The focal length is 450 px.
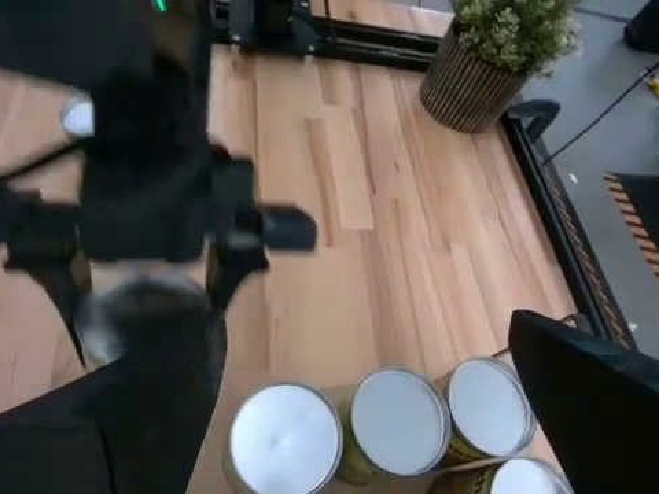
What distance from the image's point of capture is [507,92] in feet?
1.989

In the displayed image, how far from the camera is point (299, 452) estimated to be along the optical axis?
26.2 centimetres

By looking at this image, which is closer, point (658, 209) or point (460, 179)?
point (460, 179)

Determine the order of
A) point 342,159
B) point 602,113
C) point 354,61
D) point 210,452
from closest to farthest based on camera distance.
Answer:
1. point 210,452
2. point 342,159
3. point 354,61
4. point 602,113

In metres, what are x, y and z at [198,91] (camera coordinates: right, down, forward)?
(-0.064, -0.077, 0.218)

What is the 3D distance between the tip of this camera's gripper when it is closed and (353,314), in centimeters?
36.6

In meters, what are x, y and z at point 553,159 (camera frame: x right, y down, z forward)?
(1.065, -0.414, 2.085)

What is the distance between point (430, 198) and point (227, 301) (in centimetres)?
39.1

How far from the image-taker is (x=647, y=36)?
279.9cm

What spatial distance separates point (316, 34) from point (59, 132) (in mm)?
379

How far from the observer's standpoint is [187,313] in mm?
243

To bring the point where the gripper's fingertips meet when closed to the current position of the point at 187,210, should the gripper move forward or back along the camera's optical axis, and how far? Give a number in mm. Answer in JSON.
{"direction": "forward", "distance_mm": 68}

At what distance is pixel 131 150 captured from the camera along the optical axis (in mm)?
191

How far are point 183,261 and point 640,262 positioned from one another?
216.1cm

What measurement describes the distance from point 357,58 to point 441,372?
487mm

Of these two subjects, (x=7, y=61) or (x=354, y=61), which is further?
(x=354, y=61)

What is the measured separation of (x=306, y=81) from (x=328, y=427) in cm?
51.1

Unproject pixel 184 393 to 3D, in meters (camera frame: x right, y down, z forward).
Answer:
(-0.026, 0.027, 0.081)

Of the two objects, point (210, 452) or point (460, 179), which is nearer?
point (210, 452)

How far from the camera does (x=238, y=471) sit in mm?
249

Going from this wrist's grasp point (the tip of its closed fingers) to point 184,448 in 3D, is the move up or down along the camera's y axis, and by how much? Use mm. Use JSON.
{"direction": "down", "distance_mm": 18}

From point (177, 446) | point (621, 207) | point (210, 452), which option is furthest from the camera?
point (621, 207)

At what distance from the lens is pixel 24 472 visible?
1.75 inches

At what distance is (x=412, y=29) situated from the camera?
765 mm

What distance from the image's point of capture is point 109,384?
0.219 feet

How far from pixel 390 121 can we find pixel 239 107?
215 millimetres

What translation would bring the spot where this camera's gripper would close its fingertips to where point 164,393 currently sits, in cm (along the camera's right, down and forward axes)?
(-3.9, 0.5, -3.6)
